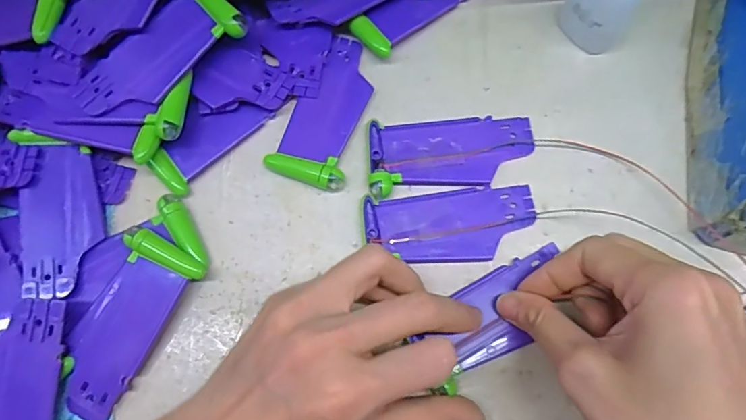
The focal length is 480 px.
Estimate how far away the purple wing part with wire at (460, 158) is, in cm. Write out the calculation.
Endpoints: (368, 154), (534, 149)
True size: about 9.0 cm
Size in pixels = sqrt((534 - 368)^2 + (154 - 149)^2) = 166 px
Distance = focal length * true size / size in pixels = 480 * 9.0 / 166 = 26.0 cm
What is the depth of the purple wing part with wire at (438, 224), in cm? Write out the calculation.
Endpoints: (364, 233), (535, 220)
True size: about 8.9 cm
Size in pixels = sqrt((535 - 364)^2 + (233 - 220)^2) = 171 px
Distance = focal length * true size / size in pixels = 480 * 8.9 / 171 = 25.0 cm
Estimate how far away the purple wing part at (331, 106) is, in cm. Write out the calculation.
Endpoints: (352, 38), (300, 181)
True size: about 8.4 cm
Size in pixels = sqrt((352 - 300)^2 + (181 - 38)^2) = 152 px
Distance = focal length * true size / size in pixels = 480 * 8.4 / 152 = 26.5 cm
